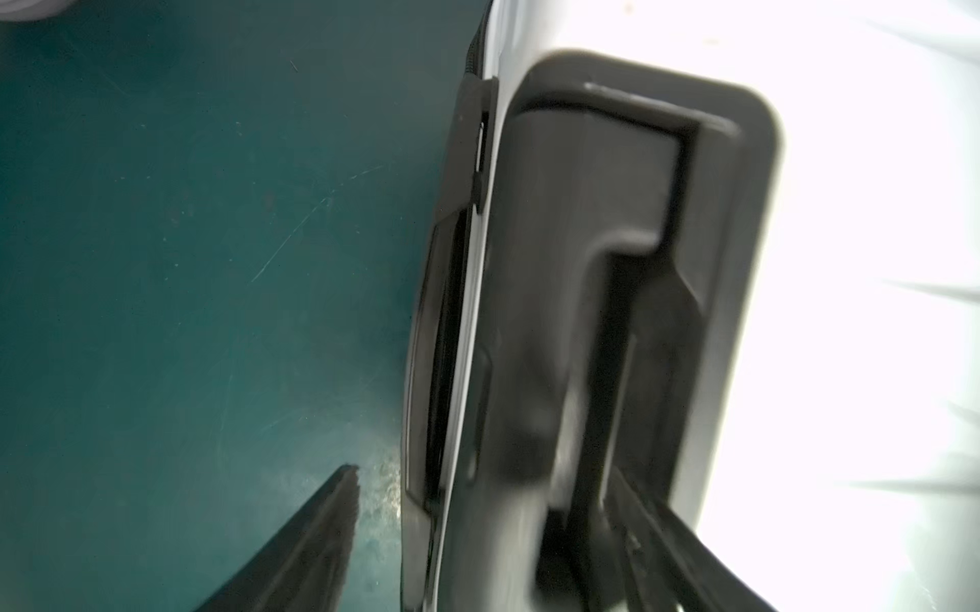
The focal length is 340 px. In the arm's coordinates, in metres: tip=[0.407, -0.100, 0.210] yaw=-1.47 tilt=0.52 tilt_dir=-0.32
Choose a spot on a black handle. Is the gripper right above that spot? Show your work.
Black handle: at (611, 211)
Spot straight below the gripper: (433, 364)
Offset right in the image ~ 0.027 m
Offset up in the image ~ 0.071 m
Image right, in the arm's axes = (cos(yaw), sin(yaw)) = (cos(-1.47), sin(-1.47)) = (0.101, -0.995)
Image up, in the arm's axes = (-sin(yaw), cos(yaw)) = (0.995, 0.101)
Move = offset right * image right + offset up * image up = 0.027 * (0.101, -0.995) + 0.071 * (0.995, 0.101) = (0.073, -0.020) m
Target = tip + move = (0.407, -0.100) + (0.073, -0.020) = (0.480, -0.120) m
Distance to move = sqrt(0.073**2 + (-0.020)**2) = 0.076 m
Lined up (within 0.02 m)? 0.076 >= 0.02, so no
